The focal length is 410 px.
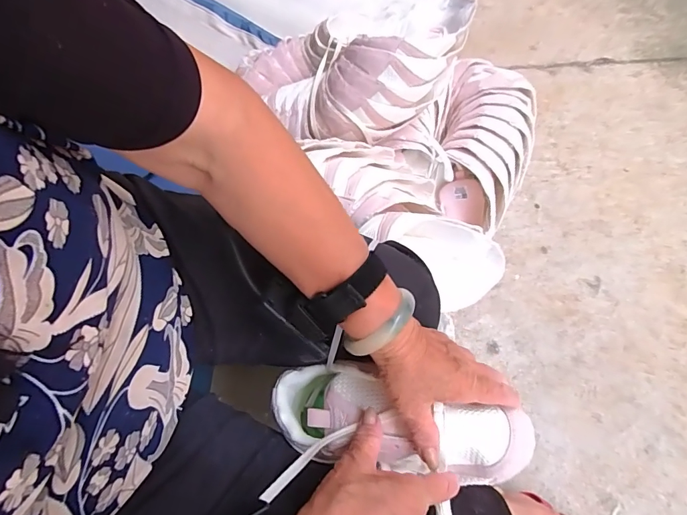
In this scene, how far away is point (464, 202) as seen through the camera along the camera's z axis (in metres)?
0.76

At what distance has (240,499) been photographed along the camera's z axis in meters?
0.32

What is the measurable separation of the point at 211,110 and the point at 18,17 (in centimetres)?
9.0

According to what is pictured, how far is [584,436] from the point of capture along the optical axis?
70.6 centimetres

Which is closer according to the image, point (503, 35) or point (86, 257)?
point (86, 257)

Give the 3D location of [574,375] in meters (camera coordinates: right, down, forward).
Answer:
(0.416, 0.213, 0.740)

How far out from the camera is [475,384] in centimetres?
32.9

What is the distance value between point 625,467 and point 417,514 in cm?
60.9

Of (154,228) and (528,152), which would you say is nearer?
(154,228)

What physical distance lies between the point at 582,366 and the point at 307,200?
0.70 metres

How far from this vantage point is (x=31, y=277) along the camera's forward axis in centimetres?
19.8

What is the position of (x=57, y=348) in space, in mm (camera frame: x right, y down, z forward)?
(-149, 48, 214)

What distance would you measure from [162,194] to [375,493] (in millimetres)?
317

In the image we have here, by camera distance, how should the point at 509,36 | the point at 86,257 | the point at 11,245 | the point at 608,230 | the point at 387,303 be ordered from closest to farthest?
the point at 11,245
the point at 86,257
the point at 387,303
the point at 608,230
the point at 509,36

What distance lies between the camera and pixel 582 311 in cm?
77.2

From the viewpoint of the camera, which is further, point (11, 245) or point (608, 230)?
point (608, 230)

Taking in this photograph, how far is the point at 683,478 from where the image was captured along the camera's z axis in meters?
0.69

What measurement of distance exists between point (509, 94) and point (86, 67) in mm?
733

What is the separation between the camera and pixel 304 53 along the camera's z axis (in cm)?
73.4

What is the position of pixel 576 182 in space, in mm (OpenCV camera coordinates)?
(492, -157, 865)

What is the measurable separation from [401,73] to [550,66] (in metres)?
0.57

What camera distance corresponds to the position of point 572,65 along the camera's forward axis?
3.149ft

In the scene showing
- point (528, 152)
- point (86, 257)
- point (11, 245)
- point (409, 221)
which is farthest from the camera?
point (528, 152)
